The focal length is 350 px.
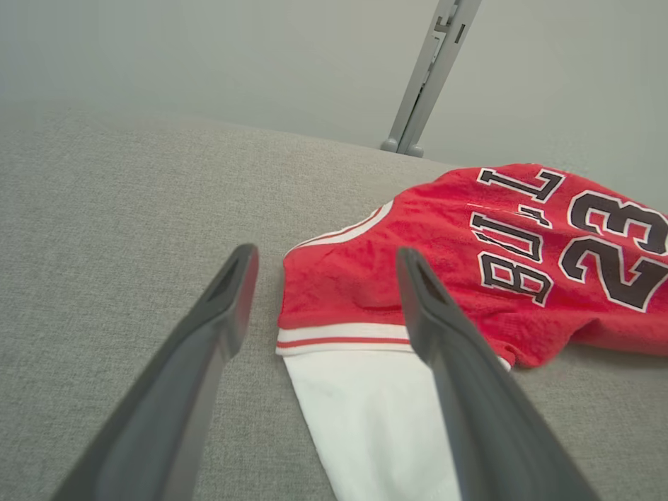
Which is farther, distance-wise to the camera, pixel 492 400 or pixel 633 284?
pixel 633 284

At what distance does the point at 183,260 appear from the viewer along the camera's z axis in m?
0.242

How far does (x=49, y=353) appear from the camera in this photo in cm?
18.0

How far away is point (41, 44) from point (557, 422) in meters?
0.970

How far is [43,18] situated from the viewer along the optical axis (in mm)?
585

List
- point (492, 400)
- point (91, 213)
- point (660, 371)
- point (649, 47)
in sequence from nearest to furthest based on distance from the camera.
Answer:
point (492, 400)
point (91, 213)
point (660, 371)
point (649, 47)

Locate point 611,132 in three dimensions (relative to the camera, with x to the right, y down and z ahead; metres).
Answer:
(0.668, -0.285, 0.834)

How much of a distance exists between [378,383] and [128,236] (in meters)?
0.202

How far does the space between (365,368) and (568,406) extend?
5.92 inches

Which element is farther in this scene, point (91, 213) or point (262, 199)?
point (262, 199)

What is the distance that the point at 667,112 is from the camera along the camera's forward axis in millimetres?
800

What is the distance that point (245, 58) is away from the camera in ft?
2.210

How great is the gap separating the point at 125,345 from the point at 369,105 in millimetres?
714

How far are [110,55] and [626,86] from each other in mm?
1101

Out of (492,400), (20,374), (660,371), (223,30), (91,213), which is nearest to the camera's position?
(492,400)

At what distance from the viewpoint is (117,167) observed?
11.76 inches

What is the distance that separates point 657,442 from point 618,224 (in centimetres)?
16.0

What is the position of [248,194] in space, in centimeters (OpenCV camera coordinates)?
(-7.8, -5.1, 31.1)

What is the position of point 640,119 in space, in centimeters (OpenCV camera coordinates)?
(72.5, -31.0, 80.9)

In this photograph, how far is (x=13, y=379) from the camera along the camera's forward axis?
16.7 centimetres

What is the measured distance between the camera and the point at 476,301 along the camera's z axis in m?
0.252

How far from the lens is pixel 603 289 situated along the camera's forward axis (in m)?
0.271

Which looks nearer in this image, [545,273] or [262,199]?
[545,273]
